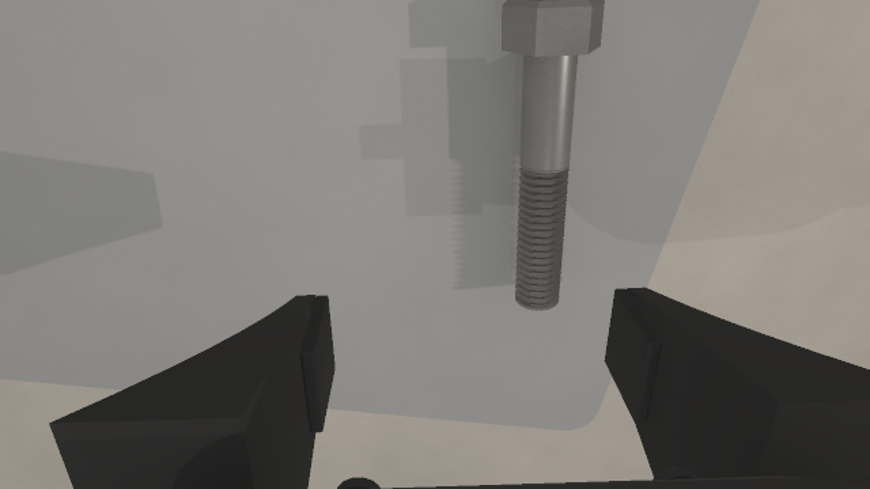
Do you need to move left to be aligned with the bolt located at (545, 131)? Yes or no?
no

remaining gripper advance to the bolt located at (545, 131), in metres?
0.070 m

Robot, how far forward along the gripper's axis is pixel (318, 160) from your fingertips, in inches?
3.5 in

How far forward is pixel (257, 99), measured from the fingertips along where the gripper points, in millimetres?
89 mm

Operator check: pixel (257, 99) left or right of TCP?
left

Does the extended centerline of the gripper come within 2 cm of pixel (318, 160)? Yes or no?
no

